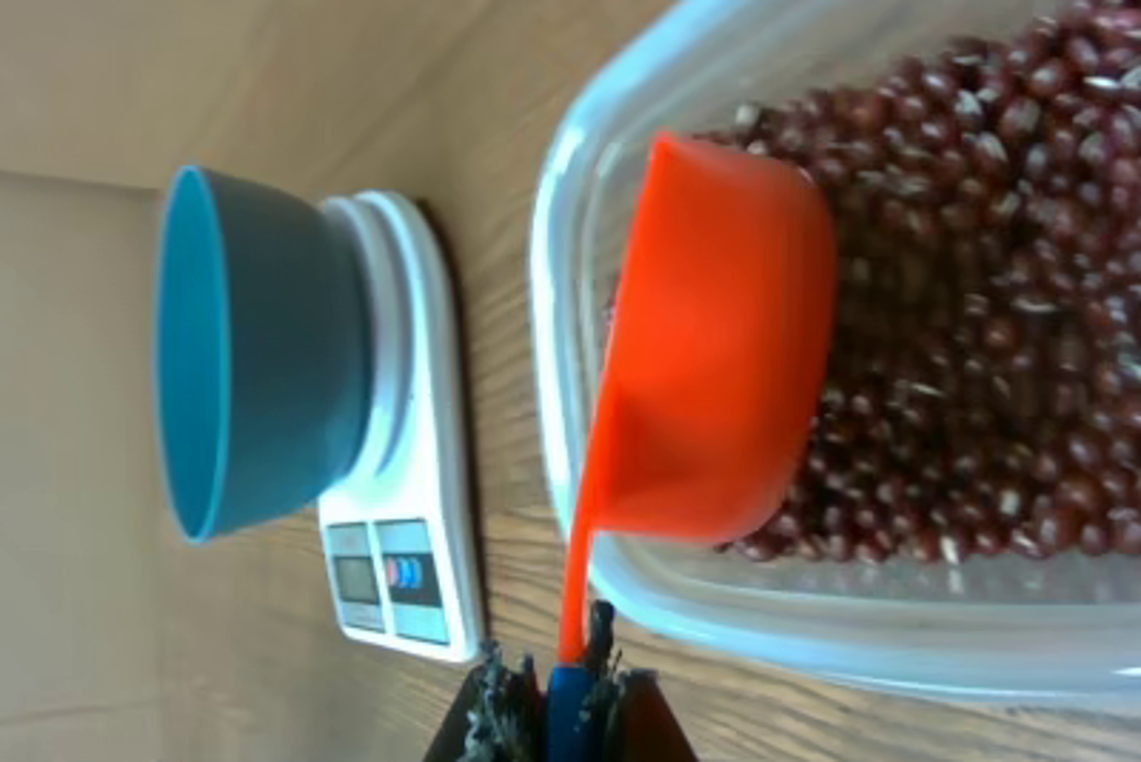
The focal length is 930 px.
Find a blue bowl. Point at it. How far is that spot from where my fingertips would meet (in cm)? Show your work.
Where the fingertips would meet: pixel (589, 718), depth ≈ 9.5 cm
Blue bowl: pixel (261, 283), depth ≈ 35.4 cm
Ahead = object depth − fingertip depth = 35.4 − 9.5 = 25.9 cm
Right of the fingertips ≈ -12.6 cm
Down from the fingertips ≈ -7.1 cm
Total distance = √(ahead² + right² + down²) = √(25.9² + (-12.6)² + (-7.1)²) = 29.7 cm
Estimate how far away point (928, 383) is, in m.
0.174
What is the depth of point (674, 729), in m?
0.078
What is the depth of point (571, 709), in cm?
8.1
